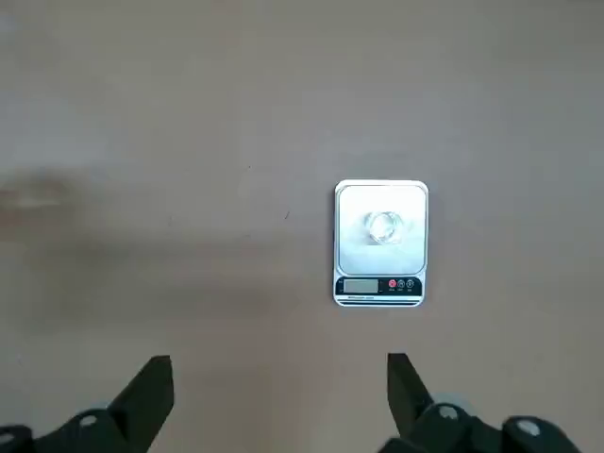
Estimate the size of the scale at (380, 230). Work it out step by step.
Actual span: about 20.1 cm
Edges: (380, 305), (381, 180)
Apparent span = sqrt((381 - 380)^2 + (305 - 180)^2) = 125 px
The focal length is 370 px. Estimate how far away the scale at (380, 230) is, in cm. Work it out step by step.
Depth = focal length * actual span / apparent span = 370 * 20.1 / 125 = 59.5 cm
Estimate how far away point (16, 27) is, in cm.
57.5
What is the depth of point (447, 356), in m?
0.613
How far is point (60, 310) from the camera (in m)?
0.611
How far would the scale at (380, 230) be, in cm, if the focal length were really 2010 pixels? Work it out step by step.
Depth = focal length * actual span / apparent span = 2010 * 20.1 / 125 = 323.2 cm
